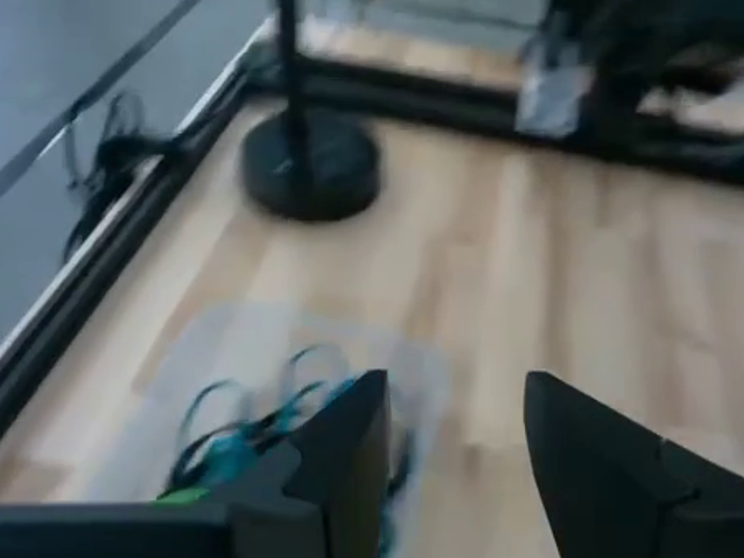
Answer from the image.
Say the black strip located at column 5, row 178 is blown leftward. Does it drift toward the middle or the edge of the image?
the edge
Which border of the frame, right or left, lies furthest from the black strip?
right
